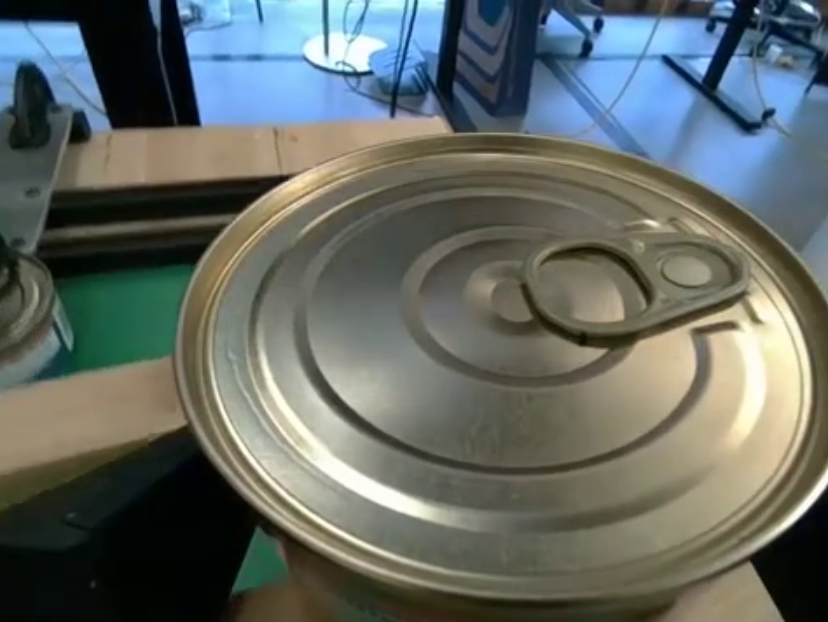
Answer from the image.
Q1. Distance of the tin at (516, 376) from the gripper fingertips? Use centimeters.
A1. 3.6 cm, roughly.

